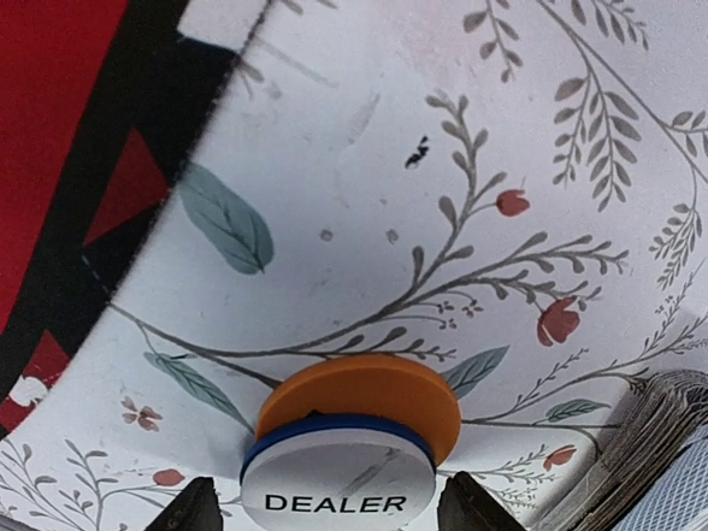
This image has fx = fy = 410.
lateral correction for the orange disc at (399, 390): right
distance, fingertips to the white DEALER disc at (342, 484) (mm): 12
